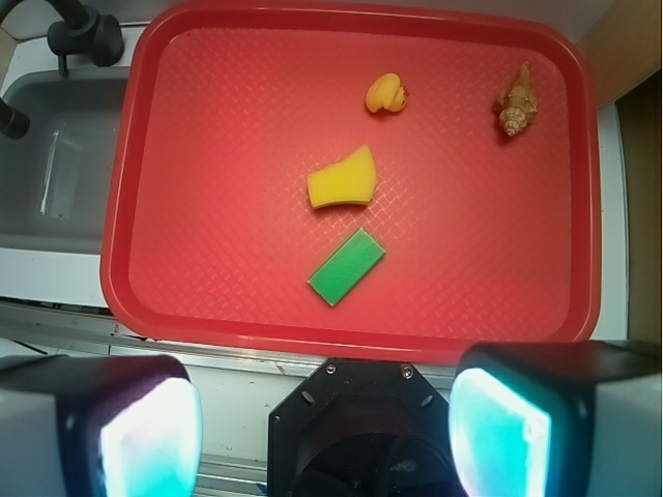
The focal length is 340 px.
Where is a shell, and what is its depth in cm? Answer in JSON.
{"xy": [515, 105], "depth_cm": 26.9}
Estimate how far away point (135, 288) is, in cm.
28.7
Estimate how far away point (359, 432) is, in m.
0.198
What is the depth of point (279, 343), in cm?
26.9
